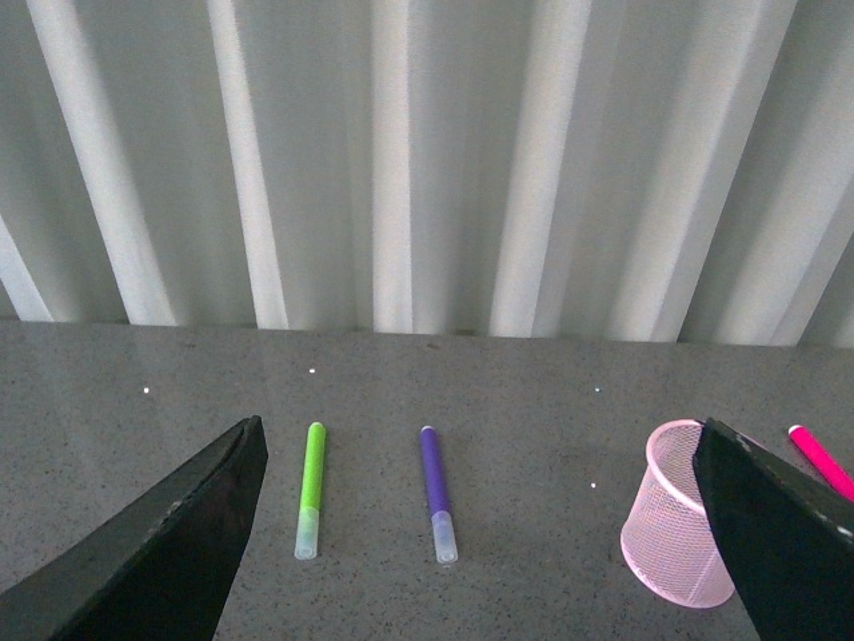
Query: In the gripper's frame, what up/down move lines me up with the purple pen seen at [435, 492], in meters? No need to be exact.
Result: 0.26 meters down
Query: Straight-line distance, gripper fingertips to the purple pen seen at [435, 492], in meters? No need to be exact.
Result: 0.35 meters
